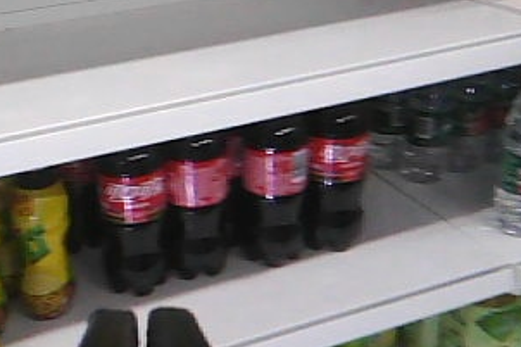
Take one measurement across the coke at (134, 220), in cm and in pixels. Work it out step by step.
True size ~ 6.5 cm
Edges: (104, 220), (161, 220)
Apparent size = 161 - 104 = 57 px
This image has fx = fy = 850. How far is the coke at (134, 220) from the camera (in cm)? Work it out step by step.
Depth = focal length * true size / apparent size = 850 * 6.5 / 57 = 96.9 cm
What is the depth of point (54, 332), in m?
0.961
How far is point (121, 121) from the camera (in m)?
0.763
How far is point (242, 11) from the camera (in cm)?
104.1
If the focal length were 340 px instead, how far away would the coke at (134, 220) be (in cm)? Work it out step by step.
Depth = focal length * true size / apparent size = 340 * 6.5 / 57 = 38.8 cm
